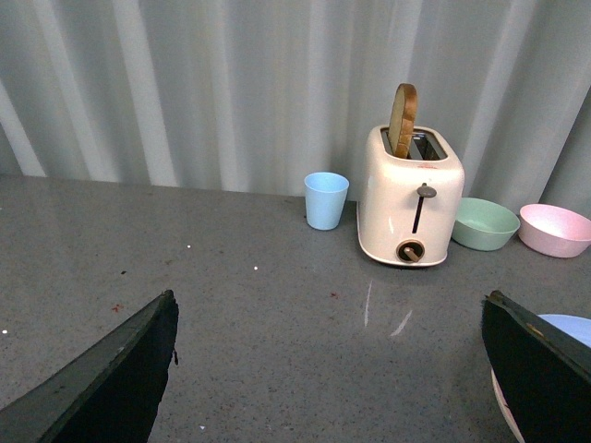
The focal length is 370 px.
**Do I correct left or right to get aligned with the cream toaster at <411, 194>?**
Right.

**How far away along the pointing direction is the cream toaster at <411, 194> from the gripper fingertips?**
About 36.7 cm.

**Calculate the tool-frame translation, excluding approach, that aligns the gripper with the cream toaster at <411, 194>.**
14.6 cm to the right; 13.7 cm down.

